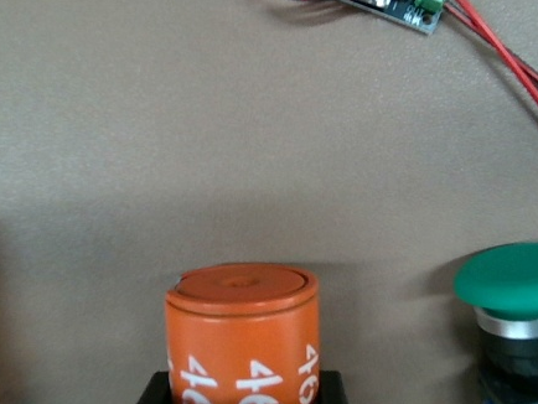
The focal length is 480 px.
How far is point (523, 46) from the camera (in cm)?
14.9
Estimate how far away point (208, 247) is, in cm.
16.3
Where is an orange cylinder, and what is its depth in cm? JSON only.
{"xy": [243, 384], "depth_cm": 12.5}
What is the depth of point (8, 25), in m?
0.16
